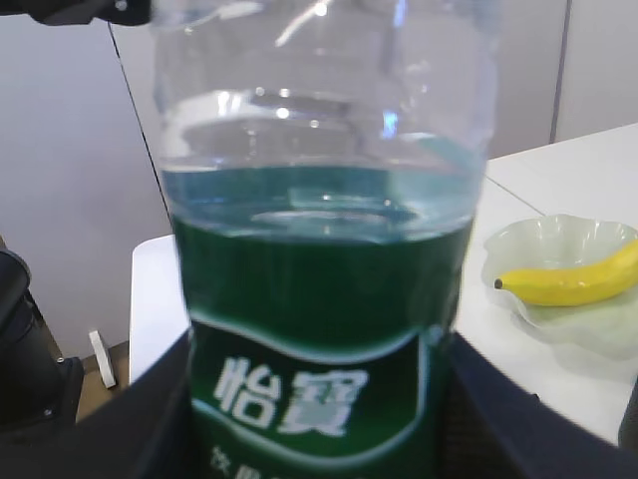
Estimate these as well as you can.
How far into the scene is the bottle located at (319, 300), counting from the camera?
~6.8 cm.
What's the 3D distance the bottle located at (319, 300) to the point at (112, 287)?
~165.1 cm.
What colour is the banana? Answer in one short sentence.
The banana is yellow.
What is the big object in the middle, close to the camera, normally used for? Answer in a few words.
Holding a drink
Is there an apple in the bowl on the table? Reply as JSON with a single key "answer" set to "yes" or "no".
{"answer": "no"}
